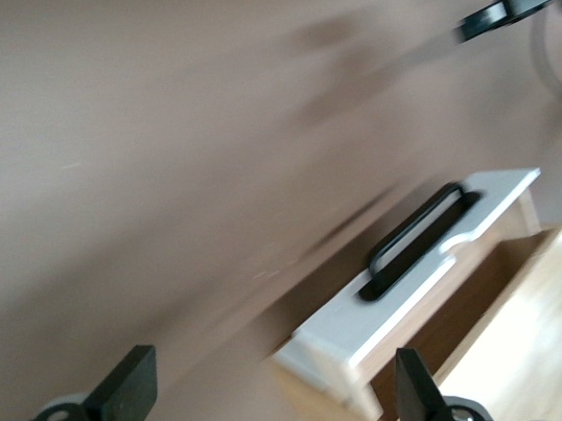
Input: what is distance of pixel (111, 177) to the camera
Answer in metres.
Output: 0.388 m
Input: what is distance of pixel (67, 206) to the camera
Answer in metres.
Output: 0.370 m
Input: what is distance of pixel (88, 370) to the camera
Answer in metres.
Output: 0.386 m
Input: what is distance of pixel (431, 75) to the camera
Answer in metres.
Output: 0.625 m
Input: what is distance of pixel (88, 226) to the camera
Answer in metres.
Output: 0.380 m
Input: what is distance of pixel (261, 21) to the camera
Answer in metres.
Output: 0.463 m
